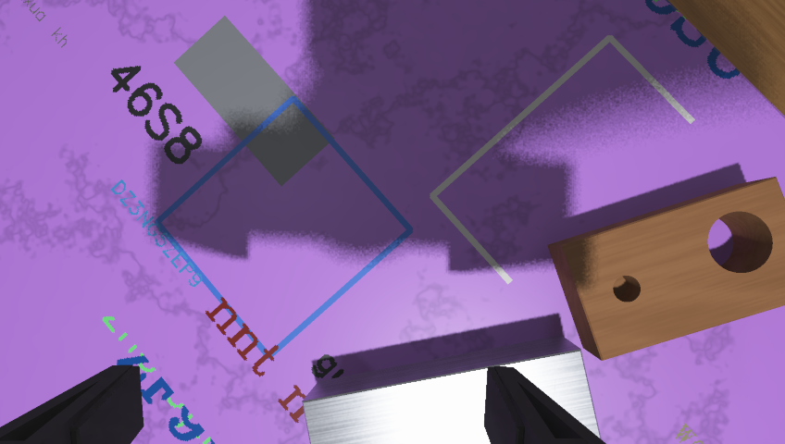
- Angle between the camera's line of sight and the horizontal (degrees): 85 degrees
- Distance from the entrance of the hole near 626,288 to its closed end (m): 0.01 meters
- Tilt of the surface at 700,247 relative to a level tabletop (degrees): 0 degrees
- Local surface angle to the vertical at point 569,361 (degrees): 90 degrees
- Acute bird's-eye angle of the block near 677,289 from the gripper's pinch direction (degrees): 19 degrees
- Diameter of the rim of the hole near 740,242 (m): 0.02 meters
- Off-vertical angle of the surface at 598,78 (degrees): 90 degrees
